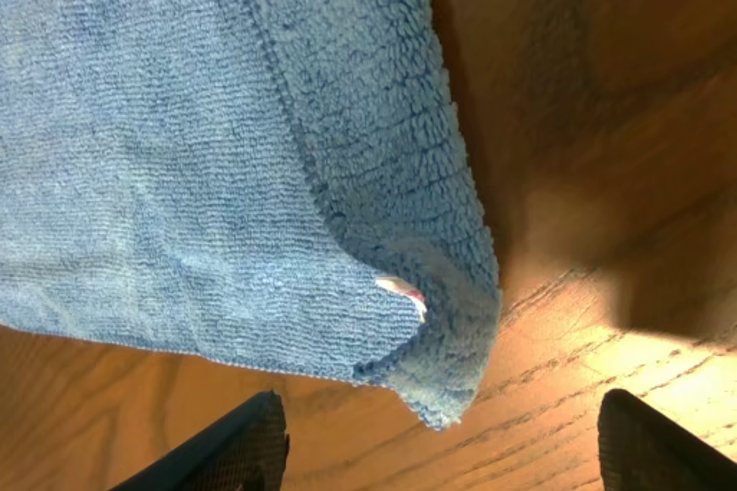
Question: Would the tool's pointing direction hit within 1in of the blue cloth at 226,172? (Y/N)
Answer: N

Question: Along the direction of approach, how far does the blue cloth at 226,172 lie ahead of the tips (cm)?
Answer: 5.9cm

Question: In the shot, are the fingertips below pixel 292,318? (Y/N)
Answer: Y

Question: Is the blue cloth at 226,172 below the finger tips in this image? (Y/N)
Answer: N

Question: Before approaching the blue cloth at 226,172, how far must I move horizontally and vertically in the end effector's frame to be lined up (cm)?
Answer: left 6.1cm and up 3.7cm

